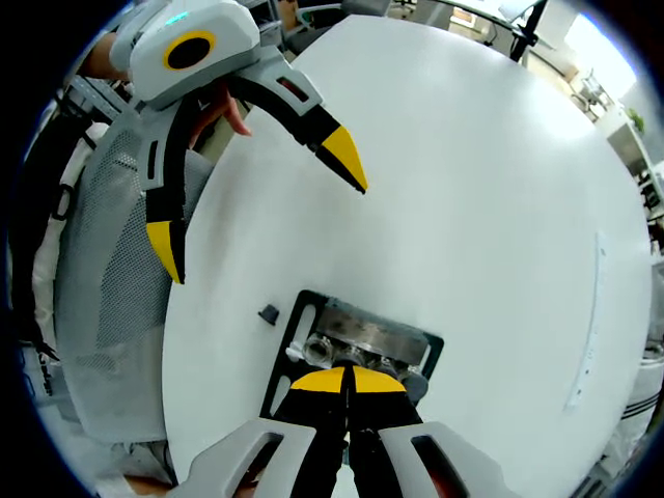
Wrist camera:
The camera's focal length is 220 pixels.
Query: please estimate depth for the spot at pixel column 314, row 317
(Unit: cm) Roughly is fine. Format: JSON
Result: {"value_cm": 19}
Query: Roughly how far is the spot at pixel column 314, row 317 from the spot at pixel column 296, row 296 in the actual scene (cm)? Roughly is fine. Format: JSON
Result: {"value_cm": 3}
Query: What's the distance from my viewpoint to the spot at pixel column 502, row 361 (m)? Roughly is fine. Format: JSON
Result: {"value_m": 0.17}
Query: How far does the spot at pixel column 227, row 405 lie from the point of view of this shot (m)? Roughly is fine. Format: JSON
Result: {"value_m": 0.19}
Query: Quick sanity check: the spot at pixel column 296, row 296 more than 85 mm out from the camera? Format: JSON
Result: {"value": true}
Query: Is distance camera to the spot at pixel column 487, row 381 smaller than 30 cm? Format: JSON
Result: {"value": true}
